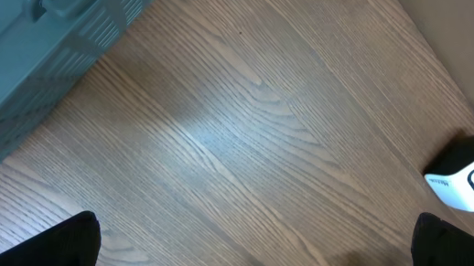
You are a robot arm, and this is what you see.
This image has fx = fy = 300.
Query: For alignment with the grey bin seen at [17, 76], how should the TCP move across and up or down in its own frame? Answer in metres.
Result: Shift 0.126 metres to the left and 0.025 metres up.
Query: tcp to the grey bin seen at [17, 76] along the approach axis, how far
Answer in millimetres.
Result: Approximately 83 millimetres.
